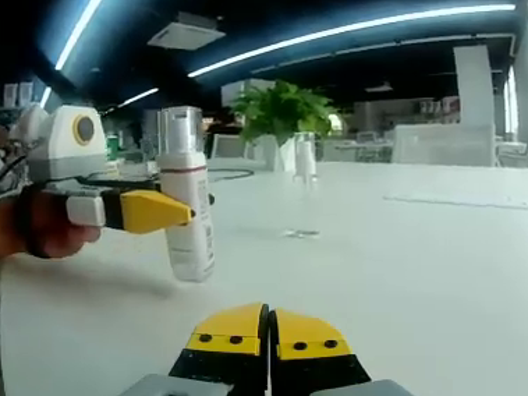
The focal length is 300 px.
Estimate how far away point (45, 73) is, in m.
3.857
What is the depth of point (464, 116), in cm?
413.5
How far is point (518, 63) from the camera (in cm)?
340.3
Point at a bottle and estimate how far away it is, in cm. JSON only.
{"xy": [181, 159], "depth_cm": 18.8}
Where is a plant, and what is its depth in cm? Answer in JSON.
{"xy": [280, 110], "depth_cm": 94.1}
